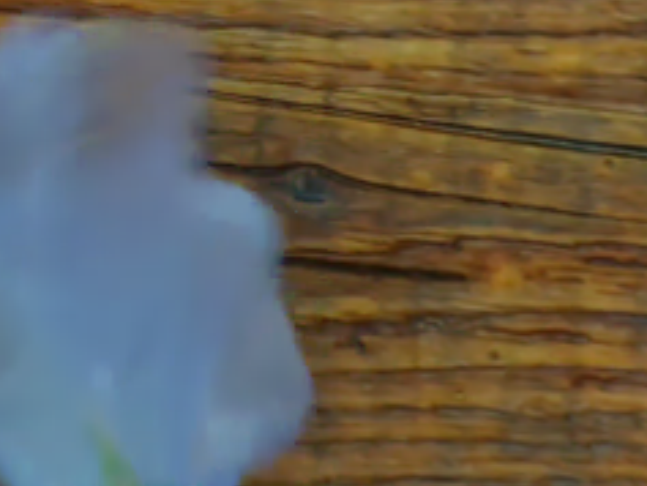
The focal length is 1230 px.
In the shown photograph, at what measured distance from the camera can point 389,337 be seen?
76.7 cm

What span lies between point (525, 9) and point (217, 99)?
19.9cm

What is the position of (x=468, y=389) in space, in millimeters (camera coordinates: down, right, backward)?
(89, 88, -777)

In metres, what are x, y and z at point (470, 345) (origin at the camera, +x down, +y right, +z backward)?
(0.063, 0.089, -0.776)

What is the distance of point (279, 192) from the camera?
75.4 centimetres

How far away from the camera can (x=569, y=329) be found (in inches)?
30.98

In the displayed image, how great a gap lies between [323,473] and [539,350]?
6.02 inches

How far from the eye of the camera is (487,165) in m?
0.775

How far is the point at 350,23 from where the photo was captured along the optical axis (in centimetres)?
75.8

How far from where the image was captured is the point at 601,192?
31.03 inches

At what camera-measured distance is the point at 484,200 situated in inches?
30.52

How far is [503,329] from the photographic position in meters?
0.779

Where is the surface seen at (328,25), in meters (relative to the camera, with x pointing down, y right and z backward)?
(-0.133, 0.004, -0.756)

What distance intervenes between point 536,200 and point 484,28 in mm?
111

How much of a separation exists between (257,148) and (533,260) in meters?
0.184

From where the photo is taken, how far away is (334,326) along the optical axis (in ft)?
2.499
